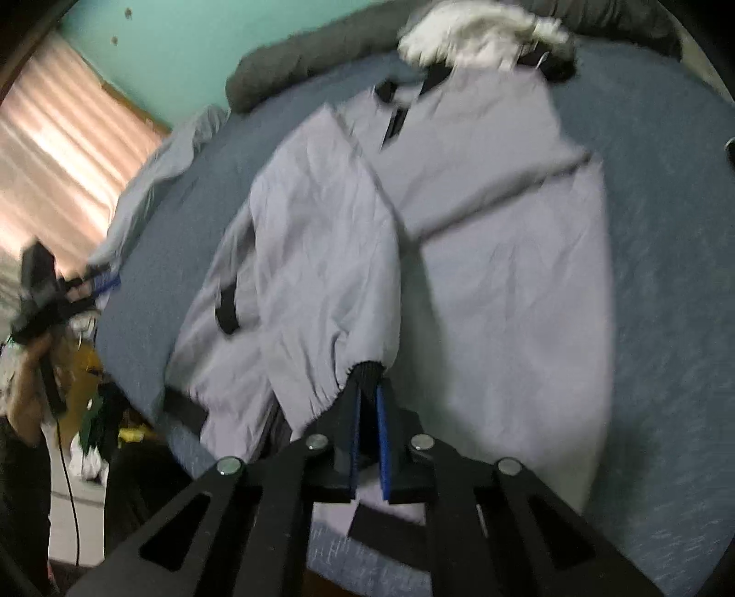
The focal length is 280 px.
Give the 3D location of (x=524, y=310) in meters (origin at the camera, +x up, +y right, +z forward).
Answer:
(0.002, 0.113, 0.180)

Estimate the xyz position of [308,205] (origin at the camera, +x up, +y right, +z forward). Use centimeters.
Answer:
(12.3, -6.7, 29.8)

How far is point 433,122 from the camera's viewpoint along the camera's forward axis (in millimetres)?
301

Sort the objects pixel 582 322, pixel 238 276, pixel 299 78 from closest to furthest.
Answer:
pixel 582 322 → pixel 238 276 → pixel 299 78

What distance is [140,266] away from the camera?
647mm

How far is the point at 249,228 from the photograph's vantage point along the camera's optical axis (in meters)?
0.370

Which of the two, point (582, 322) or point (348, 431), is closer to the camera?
point (348, 431)

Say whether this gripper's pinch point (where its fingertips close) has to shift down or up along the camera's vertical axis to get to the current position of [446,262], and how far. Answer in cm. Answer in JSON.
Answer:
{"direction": "up", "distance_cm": 7.9}

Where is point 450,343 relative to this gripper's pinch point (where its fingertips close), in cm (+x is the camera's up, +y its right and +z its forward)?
(1.4, 5.9, 6.7)

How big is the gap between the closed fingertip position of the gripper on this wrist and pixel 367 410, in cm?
1.9

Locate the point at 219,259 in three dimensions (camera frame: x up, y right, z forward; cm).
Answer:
(7.9, -21.8, 36.9)

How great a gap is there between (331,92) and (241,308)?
2.131 feet

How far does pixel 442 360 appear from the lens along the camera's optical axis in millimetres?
194

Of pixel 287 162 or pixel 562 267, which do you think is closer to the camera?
pixel 562 267

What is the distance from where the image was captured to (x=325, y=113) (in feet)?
1.291

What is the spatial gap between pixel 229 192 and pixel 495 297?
581 millimetres

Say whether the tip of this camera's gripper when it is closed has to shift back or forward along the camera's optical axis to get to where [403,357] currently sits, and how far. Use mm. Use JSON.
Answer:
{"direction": "forward", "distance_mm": 78}

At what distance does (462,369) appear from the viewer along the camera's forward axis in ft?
0.607

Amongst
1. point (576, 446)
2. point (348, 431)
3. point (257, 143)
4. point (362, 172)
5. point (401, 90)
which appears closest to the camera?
point (348, 431)

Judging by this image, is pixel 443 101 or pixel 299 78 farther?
pixel 299 78

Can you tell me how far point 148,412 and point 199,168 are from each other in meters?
0.894

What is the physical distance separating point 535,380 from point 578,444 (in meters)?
0.054

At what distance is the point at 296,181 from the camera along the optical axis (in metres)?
0.321

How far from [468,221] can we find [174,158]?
1425mm

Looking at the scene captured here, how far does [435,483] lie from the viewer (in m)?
0.061

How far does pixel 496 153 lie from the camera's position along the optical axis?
237 millimetres

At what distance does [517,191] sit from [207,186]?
774 mm
